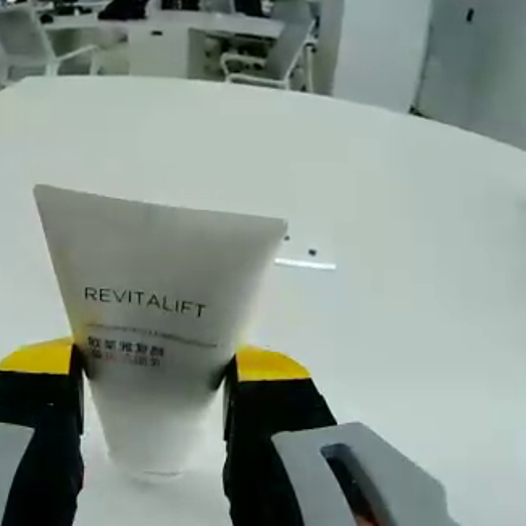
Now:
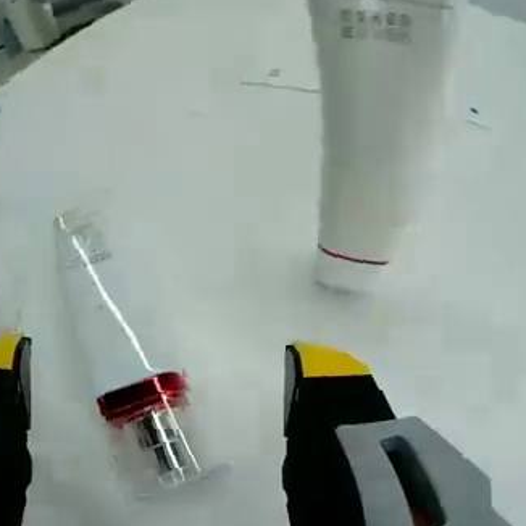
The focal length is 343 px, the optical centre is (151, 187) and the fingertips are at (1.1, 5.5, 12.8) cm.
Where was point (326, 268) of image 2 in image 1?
[131, 470]
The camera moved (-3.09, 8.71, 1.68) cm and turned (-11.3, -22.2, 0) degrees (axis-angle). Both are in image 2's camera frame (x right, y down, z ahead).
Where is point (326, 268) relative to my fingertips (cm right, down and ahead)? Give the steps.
In image 1: (131, 470)
Lens distortion: too large to triangulate
Depth ≈ 14.8 cm
Right of the camera ≈ 8.5 cm
Down from the camera ≈ 4.0 cm
Offset = (right, down, depth) − fingertips = (8.5, 4.0, 14.8) − (1.1, 5.5, 12.8) = (7.4, -1.5, 2.0) cm
Between the fingers? no
